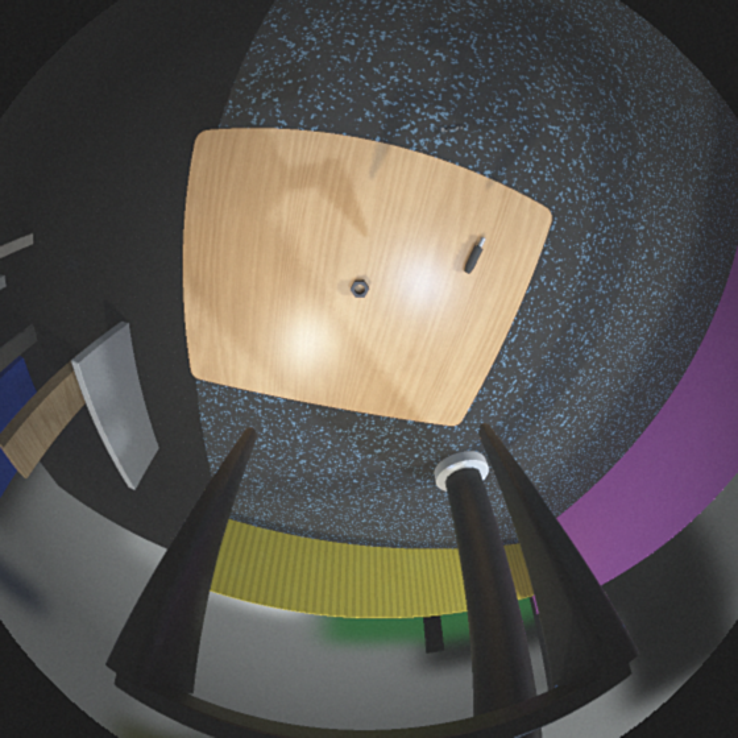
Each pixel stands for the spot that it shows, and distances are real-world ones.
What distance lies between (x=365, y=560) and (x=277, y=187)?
74.7 centimetres

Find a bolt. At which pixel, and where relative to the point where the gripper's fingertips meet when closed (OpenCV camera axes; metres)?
(451, 128), offset (0.074, -0.242, 0.065)

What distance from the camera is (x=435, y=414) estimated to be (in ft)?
1.174

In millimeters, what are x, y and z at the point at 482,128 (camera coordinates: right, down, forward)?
(107, -225, 175)

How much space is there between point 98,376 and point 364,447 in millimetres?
1161

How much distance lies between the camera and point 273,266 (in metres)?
0.251

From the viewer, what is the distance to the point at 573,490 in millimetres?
528

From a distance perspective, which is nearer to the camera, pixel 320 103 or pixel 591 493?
pixel 320 103

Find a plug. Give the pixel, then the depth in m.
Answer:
(475, 256), 0.238 m

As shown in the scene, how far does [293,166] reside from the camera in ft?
0.650

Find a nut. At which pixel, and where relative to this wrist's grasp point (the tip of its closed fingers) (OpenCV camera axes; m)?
[356,293], offset (-0.012, -0.100, 0.152)

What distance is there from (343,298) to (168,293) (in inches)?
38.55

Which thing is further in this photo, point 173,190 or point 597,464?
point 173,190

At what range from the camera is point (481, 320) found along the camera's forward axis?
0.285 meters

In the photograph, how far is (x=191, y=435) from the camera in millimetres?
1278

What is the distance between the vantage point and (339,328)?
29.0 centimetres

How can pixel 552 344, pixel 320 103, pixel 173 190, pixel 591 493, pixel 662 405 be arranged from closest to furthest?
pixel 320 103 → pixel 552 344 → pixel 662 405 → pixel 591 493 → pixel 173 190

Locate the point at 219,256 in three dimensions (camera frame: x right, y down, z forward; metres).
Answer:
(-0.154, -0.116, 0.241)

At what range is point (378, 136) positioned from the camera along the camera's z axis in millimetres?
185

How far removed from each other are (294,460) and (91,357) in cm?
102.1
